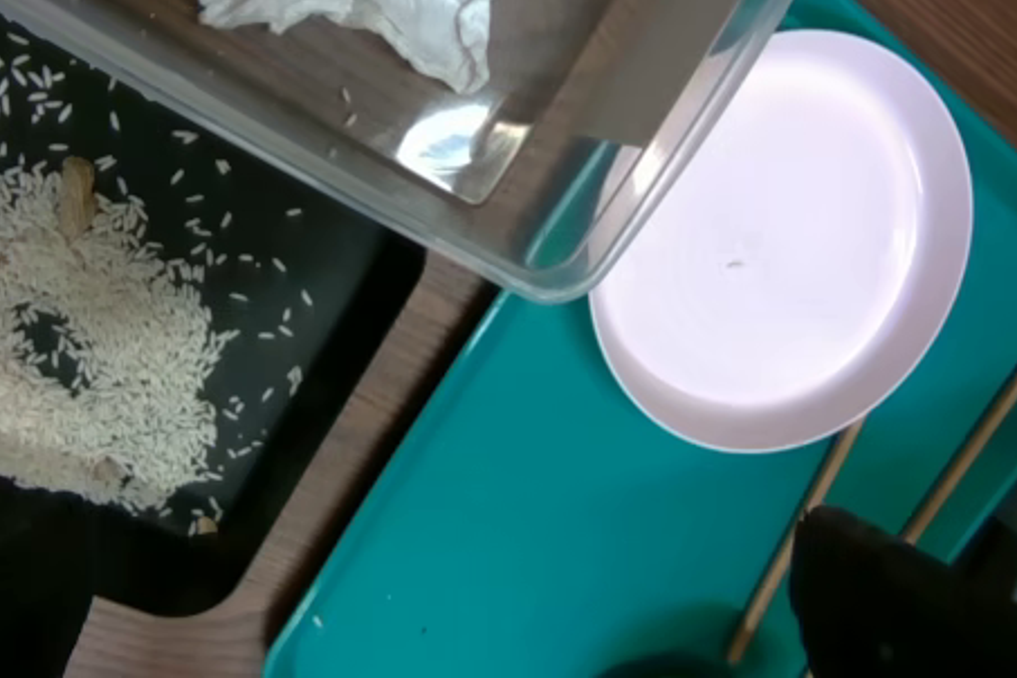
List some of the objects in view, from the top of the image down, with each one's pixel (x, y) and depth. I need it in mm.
1. white plate: [811, 252], 340 mm
2. wooden chopstick: [825, 477], 371 mm

